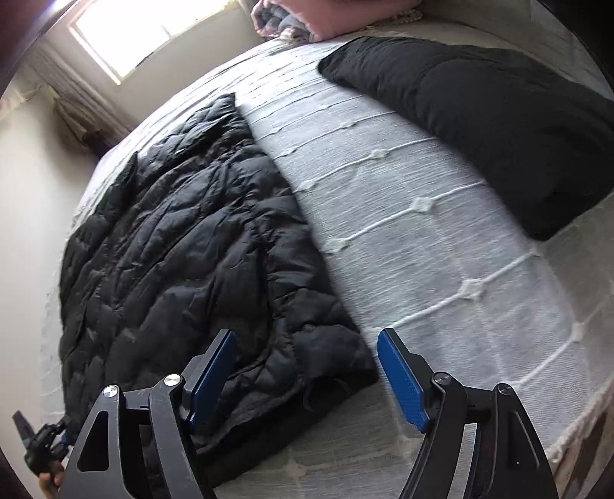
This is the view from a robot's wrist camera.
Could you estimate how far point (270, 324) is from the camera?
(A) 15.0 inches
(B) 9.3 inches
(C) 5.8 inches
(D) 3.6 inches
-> (C)
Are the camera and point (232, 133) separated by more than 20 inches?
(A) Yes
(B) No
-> (B)
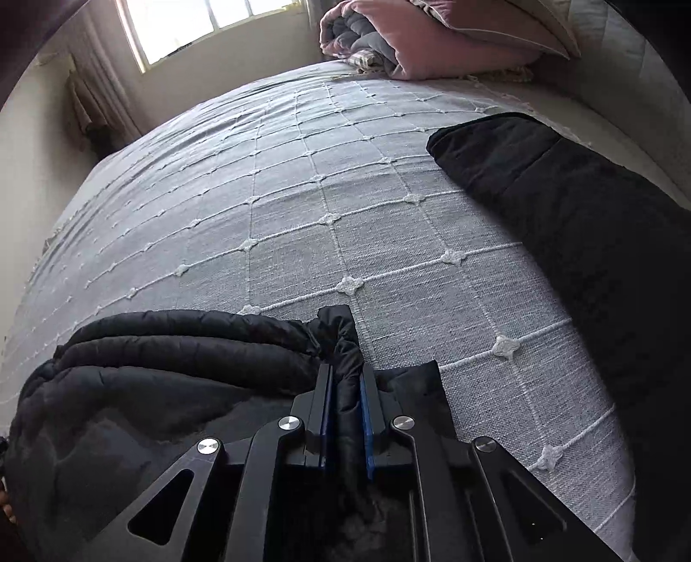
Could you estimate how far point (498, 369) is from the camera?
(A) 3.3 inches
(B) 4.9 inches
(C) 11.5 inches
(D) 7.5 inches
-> (B)
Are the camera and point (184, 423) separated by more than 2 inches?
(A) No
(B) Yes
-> (B)
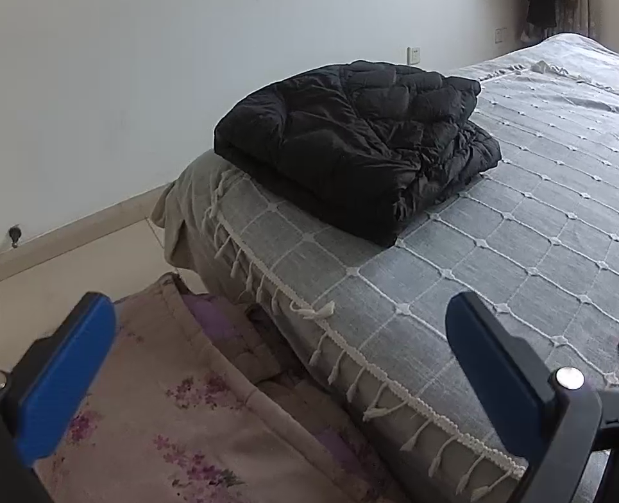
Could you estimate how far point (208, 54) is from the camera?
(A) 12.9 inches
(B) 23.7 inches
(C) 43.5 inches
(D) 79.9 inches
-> (C)
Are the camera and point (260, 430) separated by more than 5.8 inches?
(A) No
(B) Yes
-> (B)
